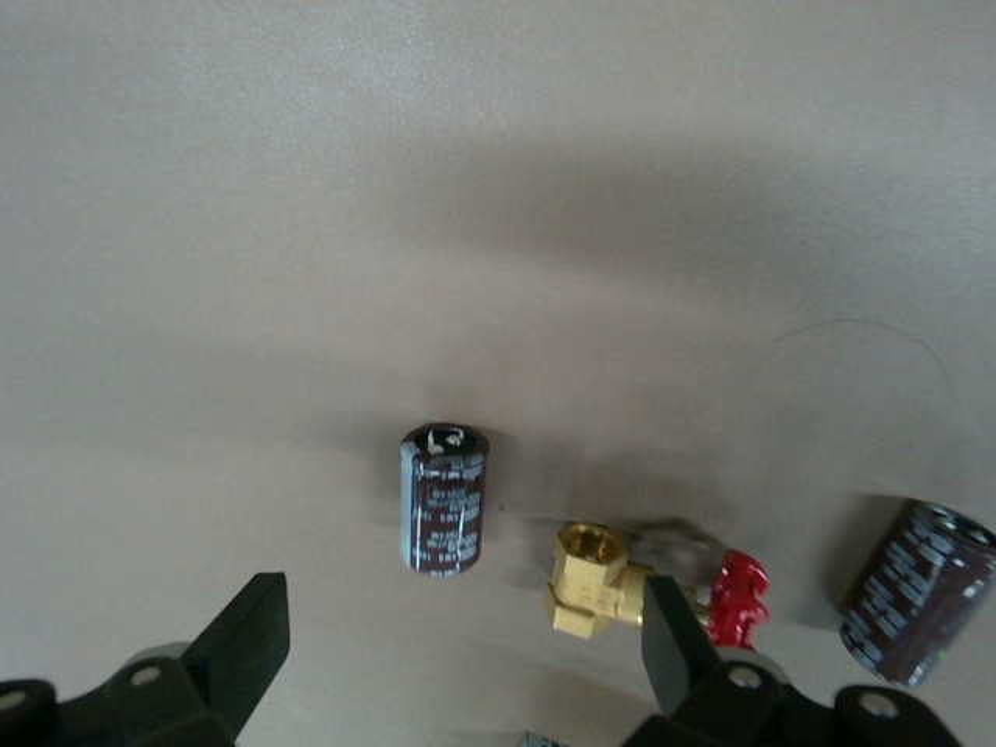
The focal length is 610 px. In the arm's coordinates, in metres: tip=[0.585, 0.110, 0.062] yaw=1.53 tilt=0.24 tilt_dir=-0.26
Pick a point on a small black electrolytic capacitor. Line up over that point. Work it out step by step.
Small black electrolytic capacitor: at (445, 500)
Where the gripper would land: (479, 518)
Error right in the picture ≈ -0.010 m
Error up in the picture ≈ 0.011 m
Picture right, in the arm's axes = (cos(yaw), sin(yaw)) = (cos(1.53), sin(1.53)) = (0.041, 0.999)
Picture up, in the arm's axes = (-sin(yaw), cos(yaw)) = (-0.999, 0.041)
Move = error right * picture right + error up * picture up = -0.010 * (0.041, 0.999) + 0.011 * (-0.999, 0.041) = (-0.011, -0.010) m
New position = tip + move = (0.585, 0.110) + (-0.011, -0.010) = (0.574, 0.100) m
Distance to move = sqrt((-0.011)^2 + (-0.010)^2) = 0.015 m
Already lined up (within 0.02 m)? 0.015 < 0.02, so yes
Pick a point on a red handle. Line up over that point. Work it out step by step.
Red handle: at (738, 598)
Where the gripper would land: (479, 518)
Error right in the picture ≈ 0.086 m
Error up in the picture ≈ -0.022 m
Picture right, in the arm's axes = (cos(yaw), sin(yaw)) = (cos(1.53), sin(1.53)) = (0.041, 0.999)
Picture up, in the arm's axes = (-sin(yaw), cos(yaw)) = (-0.999, 0.041)
Move = error right * picture right + error up * picture up = 0.086 * (0.041, 0.999) + (-0.022) * (-0.999, 0.041) = (0.026, 0.085) m
New position = tip + move = (0.585, 0.110) + (0.026, 0.085) = (0.611, 0.195) m
Distance to move = sqrt(0.026^2 + 0.085^2) = 0.089 m
Already lined up (within 0.02 m)? 0.089 >= 0.02, so no
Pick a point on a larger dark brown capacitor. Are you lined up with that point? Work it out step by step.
Larger dark brown capacitor: at (918, 592)
Where the gripper would land: (479, 518)
Error right in the picture ≈ 0.153 m
Error up in the picture ≈ -0.029 m
Picture right, in the arm's axes = (cos(yaw), sin(yaw)) = (cos(1.53), sin(1.53)) = (0.041, 0.999)
Picture up, in the arm's axes = (-sin(yaw), cos(yaw)) = (-0.999, 0.041)
Move = error right * picture right + error up * picture up = 0.153 * (0.041, 0.999) + (-0.029) * (-0.999, 0.041) = (0.035, 0.152) m
New position = tip + move = (0.585, 0.110) + (0.035, 0.152) = (0.620, 0.262) m
Distance to move = sqrt(0.035^2 + 0.152^2) = 0.156 m
Lined up (within 0.02 m)? 0.156 >= 0.02, so no
